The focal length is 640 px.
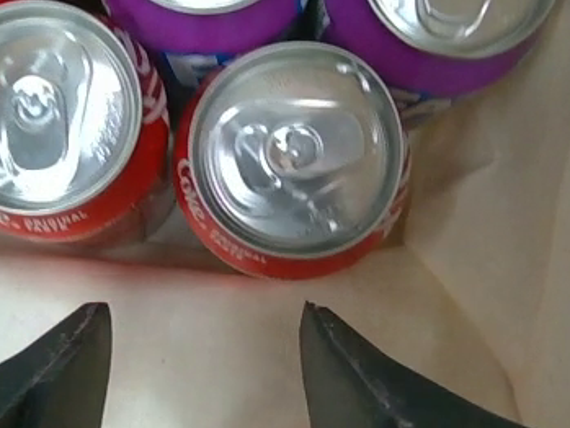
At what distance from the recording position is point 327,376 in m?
0.119

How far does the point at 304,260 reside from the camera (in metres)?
0.165

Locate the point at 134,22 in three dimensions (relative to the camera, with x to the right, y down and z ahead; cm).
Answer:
(-4.0, -5.1, 16.9)

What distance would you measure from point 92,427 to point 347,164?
86mm

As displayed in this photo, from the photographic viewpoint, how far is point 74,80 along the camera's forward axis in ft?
0.517

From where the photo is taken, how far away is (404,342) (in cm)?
21.3

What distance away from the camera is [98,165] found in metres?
0.157

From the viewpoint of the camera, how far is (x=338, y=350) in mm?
112

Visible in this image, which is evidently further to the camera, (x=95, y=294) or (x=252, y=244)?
(x=95, y=294)

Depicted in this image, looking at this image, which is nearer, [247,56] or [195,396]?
[247,56]

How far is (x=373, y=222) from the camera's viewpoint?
163mm

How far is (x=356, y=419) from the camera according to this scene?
0.095m

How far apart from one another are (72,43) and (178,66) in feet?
0.099

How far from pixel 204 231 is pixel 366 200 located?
0.042 metres

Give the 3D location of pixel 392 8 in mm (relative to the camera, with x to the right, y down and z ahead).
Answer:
(28, -53, 173)

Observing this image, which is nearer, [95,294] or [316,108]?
[316,108]

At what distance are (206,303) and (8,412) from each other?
0.130 meters

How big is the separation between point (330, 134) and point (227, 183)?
0.093ft

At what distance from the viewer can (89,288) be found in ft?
0.686

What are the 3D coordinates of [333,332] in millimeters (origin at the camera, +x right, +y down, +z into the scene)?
(9, 23, 123)

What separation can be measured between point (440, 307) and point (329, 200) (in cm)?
7.9
